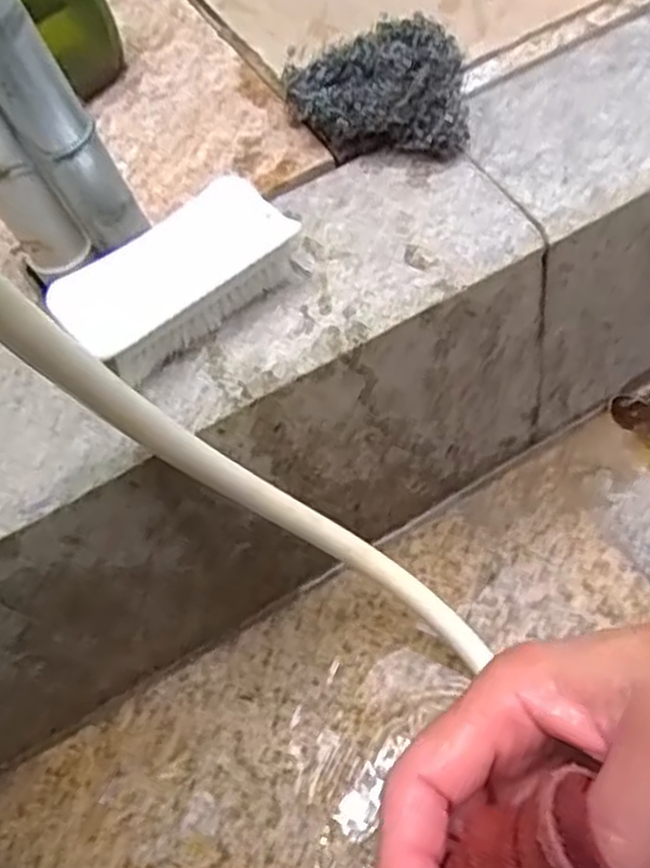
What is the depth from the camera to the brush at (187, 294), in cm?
40.3
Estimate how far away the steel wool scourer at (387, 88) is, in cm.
45.1
